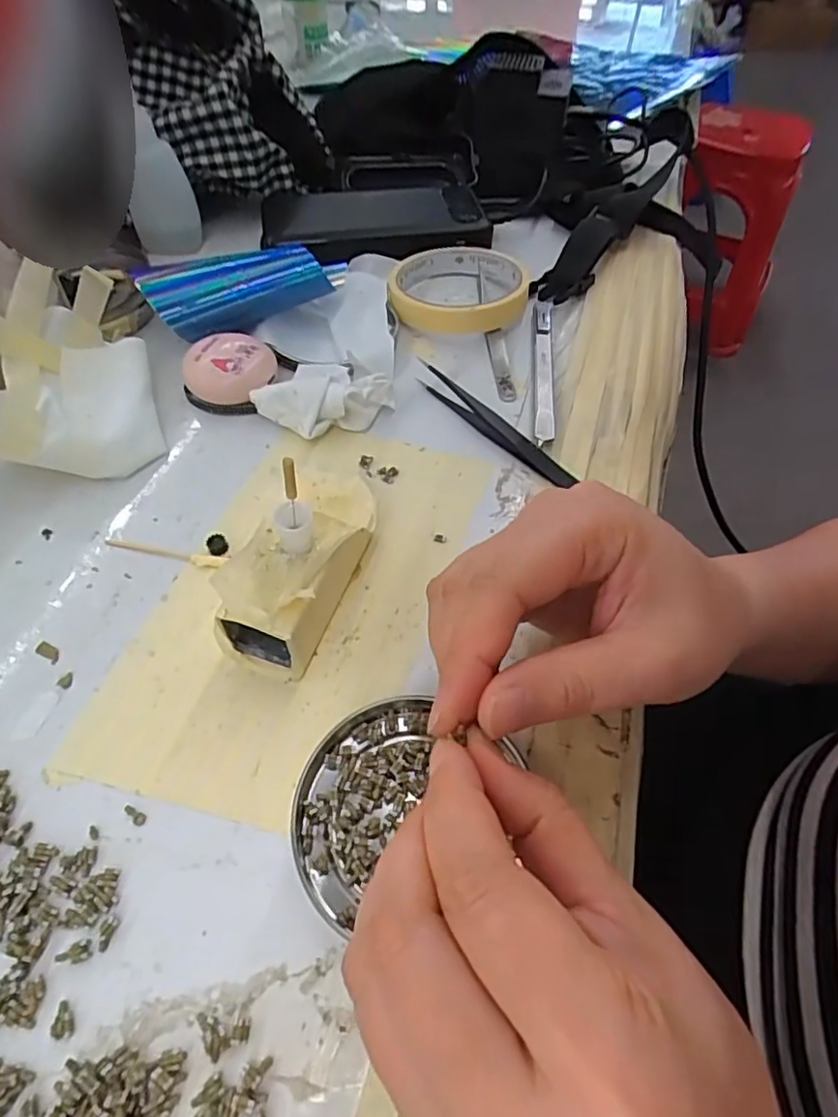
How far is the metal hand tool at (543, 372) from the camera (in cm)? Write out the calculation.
Edges: (545, 301), (544, 445)
Physical size parallel to the image plane ≈ 8.3 cm
Apparent size = √((545 - 544)² + (445 - 301)²) = 144 px
Focal length ≈ 600 px
Depth = focal length × physical size / apparent size = 600 × 8.3 / 144 = 34.6 cm
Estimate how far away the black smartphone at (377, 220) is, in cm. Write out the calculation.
Edges: (262, 233), (492, 224)
Physical size parallel to the image plane ≈ 16.2 cm
Apparent size = √((492 - 262)² + (233 - 224)²) = 230 px
Depth = focal length × physical size / apparent size = 600 × 16.2 / 230 = 42.3 cm
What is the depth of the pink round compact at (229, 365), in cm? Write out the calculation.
Edges: (181, 369), (277, 369)
Physical size parallel to the image plane ≈ 5.2 cm
Apparent size = 277 - 181 = 96 px
Depth = focal length × physical size / apparent size = 600 × 5.2 / 96 = 32.5 cm
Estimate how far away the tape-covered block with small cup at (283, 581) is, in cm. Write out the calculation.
Edges: (358, 476), (259, 672)
Physical size parallel to the image plane ≈ 8.7 cm
Apparent size = √((358 - 259)² + (672 - 476)²) = 220 px
Depth = focal length × physical size / apparent size = 600 × 8.7 / 220 = 23.7 cm
